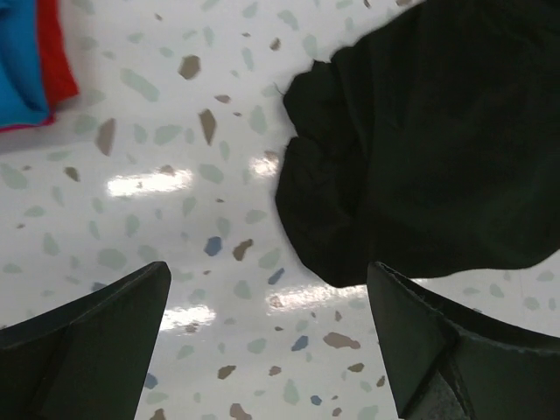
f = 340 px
side-to-side offset of the black cloth at pixel [421, 168] from fingertips
Answer in a sentence.

The horizontal offset in the image from the tool tip to the black cloth at pixel [421, 168] is 10.6 cm right.

Guess how far the black cloth at pixel [421, 168] is from the lens. Answer in a sentence.

The black cloth at pixel [421, 168] sits 24.3 cm from the camera.

